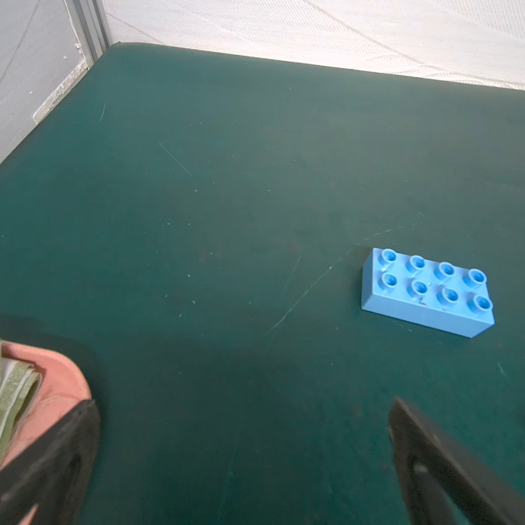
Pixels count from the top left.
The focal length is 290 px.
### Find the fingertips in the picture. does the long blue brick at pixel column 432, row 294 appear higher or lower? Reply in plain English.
The long blue brick at pixel column 432, row 294 is higher in the picture.

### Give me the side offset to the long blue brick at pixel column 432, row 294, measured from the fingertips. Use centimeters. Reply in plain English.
The lateral move that lines the hand up with the long blue brick at pixel column 432, row 294 is 10.5 centimeters right.

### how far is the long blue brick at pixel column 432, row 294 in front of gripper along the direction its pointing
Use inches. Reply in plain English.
Ignoring sideways offset, the long blue brick at pixel column 432, row 294 is ahead of the fingertips along the gripper's axis by 2.9 inches.

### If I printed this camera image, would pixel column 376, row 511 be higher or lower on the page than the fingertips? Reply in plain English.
In the camera image, pixel column 376, row 511 appears lower than the fingertips.

